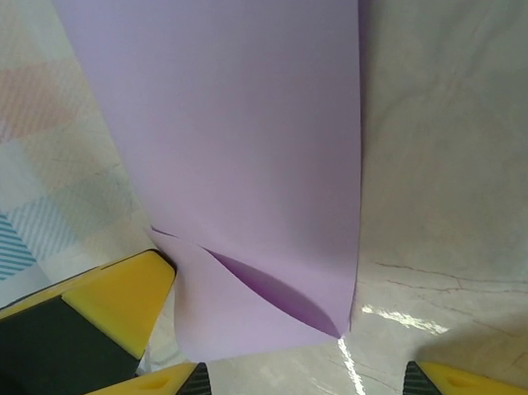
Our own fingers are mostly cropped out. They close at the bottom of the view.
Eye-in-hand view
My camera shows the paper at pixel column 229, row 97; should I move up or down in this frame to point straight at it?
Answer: Up.
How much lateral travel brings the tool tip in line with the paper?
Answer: Left 1.8 cm.
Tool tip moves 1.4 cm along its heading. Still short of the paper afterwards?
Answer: Yes.
